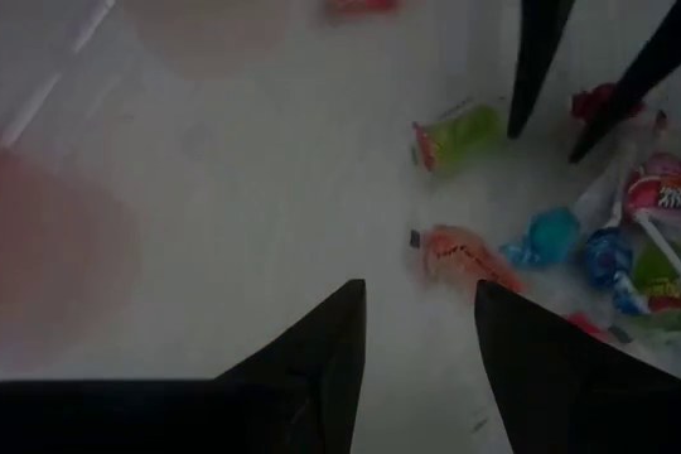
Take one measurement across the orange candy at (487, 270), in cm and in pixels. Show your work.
Physical span ≈ 4.9 cm
Edge pixels: (423, 242), (524, 287)
Apparent span = √((524 - 423)² + (287 - 242)²) = 111 px
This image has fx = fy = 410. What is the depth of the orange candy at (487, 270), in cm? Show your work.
Distance from the camera = focal length · physical span / apparent span = 410 · 4.9 / 111 = 18.1 cm
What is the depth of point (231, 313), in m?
0.182
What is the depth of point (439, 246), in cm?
18.8
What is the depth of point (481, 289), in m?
0.104
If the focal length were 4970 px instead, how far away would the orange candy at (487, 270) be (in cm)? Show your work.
Distance from the camera = focal length · physical span / apparent span = 4970 · 4.9 / 111 = 219.4 cm
